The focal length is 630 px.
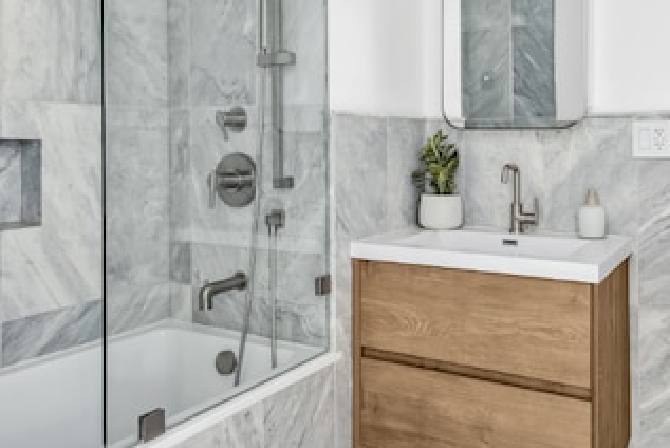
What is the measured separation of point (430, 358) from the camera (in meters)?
1.85

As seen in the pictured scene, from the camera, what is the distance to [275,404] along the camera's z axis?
1736 mm

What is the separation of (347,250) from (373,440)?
0.58 metres

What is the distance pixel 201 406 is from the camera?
1.59 meters

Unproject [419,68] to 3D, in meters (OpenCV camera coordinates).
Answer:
(0.32, -0.58, 2.28)

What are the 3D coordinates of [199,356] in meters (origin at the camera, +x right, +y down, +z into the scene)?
(-0.32, 0.31, 1.62)

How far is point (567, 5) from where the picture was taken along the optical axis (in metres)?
1.99

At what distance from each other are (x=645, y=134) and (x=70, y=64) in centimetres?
182

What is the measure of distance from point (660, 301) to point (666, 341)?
125mm

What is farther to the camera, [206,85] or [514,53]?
[514,53]

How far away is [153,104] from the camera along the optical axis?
4.76 ft

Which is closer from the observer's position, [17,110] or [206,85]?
[206,85]

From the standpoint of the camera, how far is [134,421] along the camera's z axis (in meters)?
1.44

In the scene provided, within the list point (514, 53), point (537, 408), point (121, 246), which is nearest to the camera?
point (121, 246)

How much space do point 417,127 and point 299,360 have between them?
0.94 metres

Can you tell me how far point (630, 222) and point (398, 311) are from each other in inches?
31.5

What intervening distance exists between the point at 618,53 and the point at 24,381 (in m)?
2.03

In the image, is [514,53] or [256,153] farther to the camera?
[514,53]

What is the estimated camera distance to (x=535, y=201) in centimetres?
213

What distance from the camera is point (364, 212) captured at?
2036 mm

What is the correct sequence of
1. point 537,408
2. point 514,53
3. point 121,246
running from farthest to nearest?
point 514,53, point 537,408, point 121,246

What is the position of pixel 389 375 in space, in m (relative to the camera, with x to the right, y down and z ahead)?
(0.18, 0.45, 1.94)

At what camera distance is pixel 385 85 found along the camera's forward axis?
2.11 m
